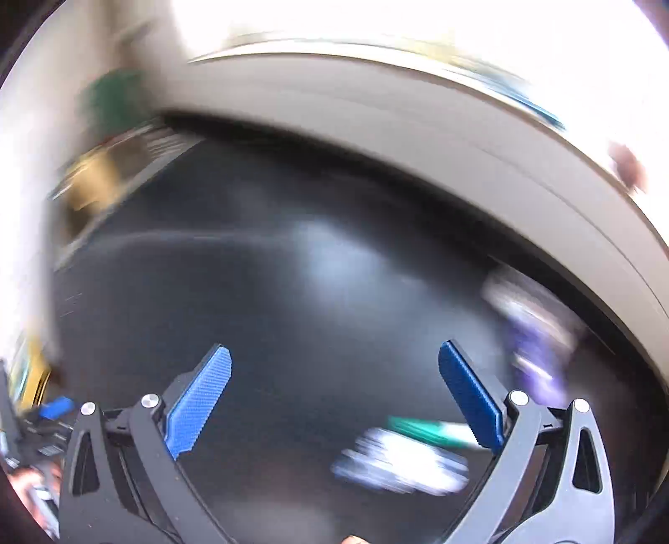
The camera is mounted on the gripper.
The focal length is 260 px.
Operator: what is distance of the green strip at pixel (431, 431) to the camera
Roughly is fine.
Robot: About 0.20 m from the camera.
Operator: I'm trying to figure out if point (210, 336) or point (501, 392) is closer to the camera. Which?
Robot: Point (501, 392) is closest.
Operator: distance camera point (379, 373)
Roughly is fine.
Robot: Roughly 0.23 m from the viewpoint.
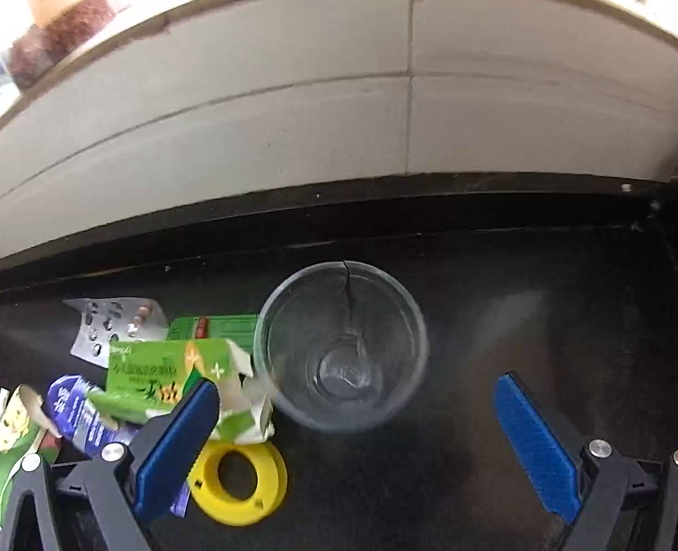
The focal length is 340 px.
Operator: what is distance of point (150, 498) to the camera
Roughly is fine.
Robot: About 0.06 m from the camera.
Operator: distance camera point (190, 516)
Roughly is fine.
Robot: Roughly 0.17 m from the viewpoint.
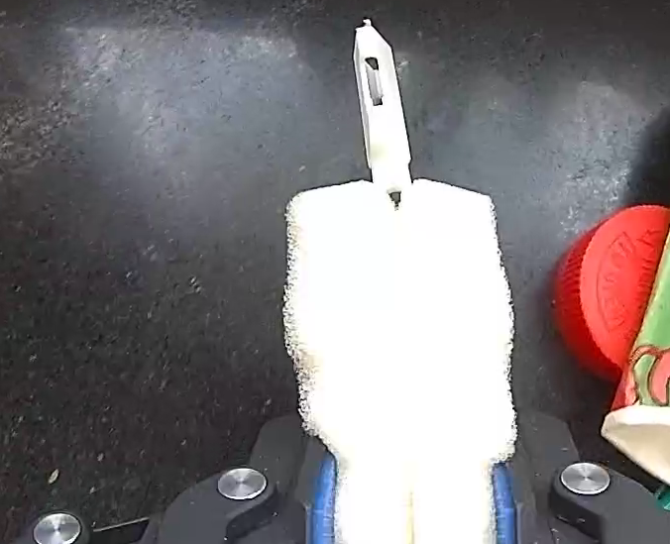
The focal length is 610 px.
Operator: what is distance of the white sponge brush at pixel (400, 367) to the camera
Roughly is fine.
Robot: About 0.10 m from the camera.
Operator: distance camera point (521, 332)
Roughly is fine.
Robot: Roughly 0.18 m from the viewpoint.
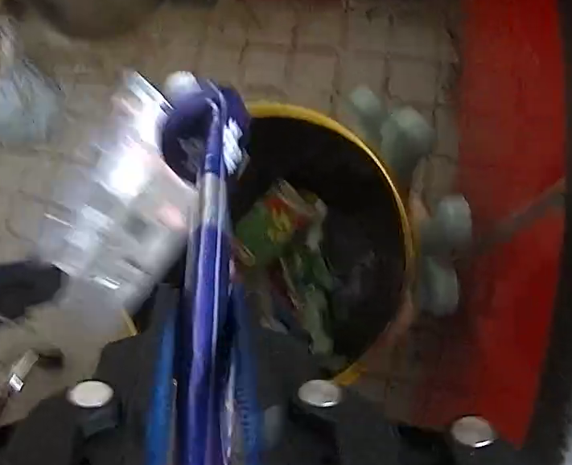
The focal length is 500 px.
Operator: what is distance of the blue tube at pixel (206, 297) to the camera
Roughly is fine.
Robot: About 0.12 m from the camera.
Operator: distance camera point (129, 421)
Roughly is fine.
Robot: Roughly 0.08 m from the viewpoint.
